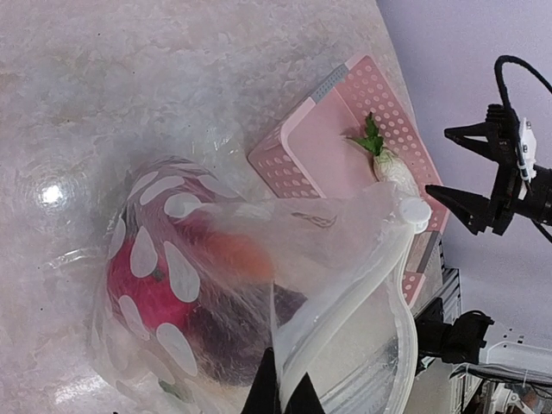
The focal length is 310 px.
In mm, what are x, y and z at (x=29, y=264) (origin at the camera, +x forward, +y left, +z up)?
(206, 220, -50)

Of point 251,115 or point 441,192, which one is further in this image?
point 251,115

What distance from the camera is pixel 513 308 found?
0.545m

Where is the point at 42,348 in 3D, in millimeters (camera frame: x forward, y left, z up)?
(202, 216, -130)

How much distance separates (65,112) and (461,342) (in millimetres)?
631

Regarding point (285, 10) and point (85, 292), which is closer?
point (85, 292)

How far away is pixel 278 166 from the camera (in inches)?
11.82

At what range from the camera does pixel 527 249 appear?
1.614 feet

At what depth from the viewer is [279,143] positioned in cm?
26.5

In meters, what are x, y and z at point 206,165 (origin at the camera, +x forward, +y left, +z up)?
(0.309, 0.073, 0.044)

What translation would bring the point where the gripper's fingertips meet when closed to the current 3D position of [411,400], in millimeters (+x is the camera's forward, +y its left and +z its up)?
(431, -291, -367)

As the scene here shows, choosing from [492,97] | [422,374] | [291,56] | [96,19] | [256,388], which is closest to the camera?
[256,388]

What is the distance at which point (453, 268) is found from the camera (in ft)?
2.151

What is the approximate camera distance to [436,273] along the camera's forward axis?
0.582 m

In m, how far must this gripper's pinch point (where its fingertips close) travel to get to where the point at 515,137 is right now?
0.228

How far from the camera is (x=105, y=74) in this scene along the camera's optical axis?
9.86 inches

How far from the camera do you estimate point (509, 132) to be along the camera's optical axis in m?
0.185

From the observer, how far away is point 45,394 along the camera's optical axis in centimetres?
19.4

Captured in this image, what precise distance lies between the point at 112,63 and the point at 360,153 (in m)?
0.354

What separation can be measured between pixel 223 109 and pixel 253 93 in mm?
46

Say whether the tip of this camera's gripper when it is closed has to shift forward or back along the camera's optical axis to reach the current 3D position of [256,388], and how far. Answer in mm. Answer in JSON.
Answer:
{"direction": "back", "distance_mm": 26}

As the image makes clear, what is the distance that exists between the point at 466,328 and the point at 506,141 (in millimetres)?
380

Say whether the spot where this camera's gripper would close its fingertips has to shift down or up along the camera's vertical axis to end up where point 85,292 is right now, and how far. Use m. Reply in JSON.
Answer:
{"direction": "down", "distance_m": 0.027}

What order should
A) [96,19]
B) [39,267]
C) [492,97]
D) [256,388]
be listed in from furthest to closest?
1. [492,97]
2. [96,19]
3. [39,267]
4. [256,388]

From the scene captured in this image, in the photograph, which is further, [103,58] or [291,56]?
[291,56]

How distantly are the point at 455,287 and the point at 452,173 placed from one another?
279 mm

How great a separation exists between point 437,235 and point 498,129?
0.877ft
